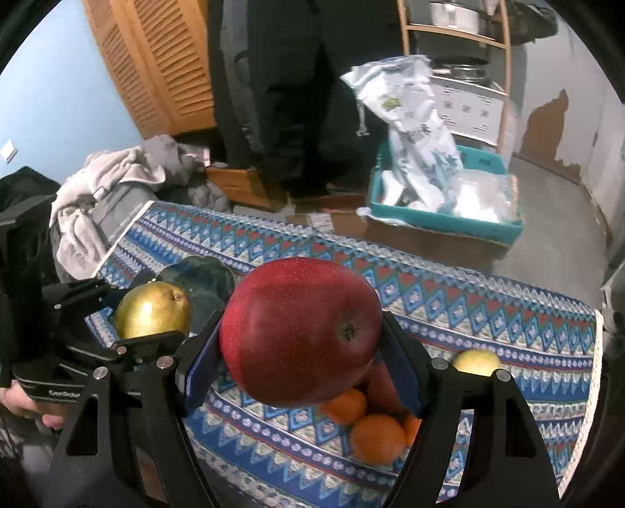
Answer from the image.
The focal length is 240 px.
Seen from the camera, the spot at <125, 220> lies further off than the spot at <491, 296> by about 13 in.
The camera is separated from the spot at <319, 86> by 18 in.
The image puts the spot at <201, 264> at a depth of 16 in.
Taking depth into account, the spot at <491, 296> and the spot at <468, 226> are 7 in apart.
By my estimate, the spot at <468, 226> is 16 in from the camera.
